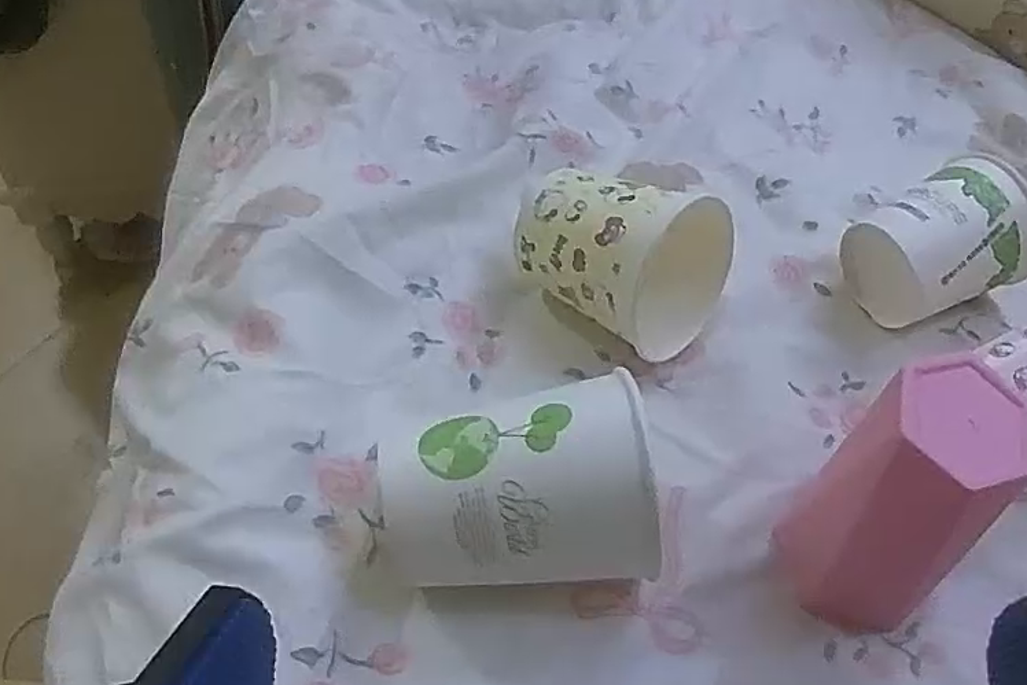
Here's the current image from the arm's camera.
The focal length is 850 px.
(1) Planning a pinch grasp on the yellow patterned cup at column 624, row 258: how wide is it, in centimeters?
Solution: Around 5.9 cm across.
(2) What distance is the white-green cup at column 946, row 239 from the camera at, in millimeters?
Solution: I'd estimate 354 mm.
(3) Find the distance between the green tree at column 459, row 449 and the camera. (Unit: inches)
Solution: It's roughly 9.7 in from the lens.
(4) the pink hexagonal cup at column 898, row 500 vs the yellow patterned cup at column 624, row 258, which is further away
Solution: The yellow patterned cup, I'd say.
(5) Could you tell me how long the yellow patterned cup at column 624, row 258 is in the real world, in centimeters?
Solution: I'd put the yellow patterned cup at column 624, row 258 at 9.0 cm.
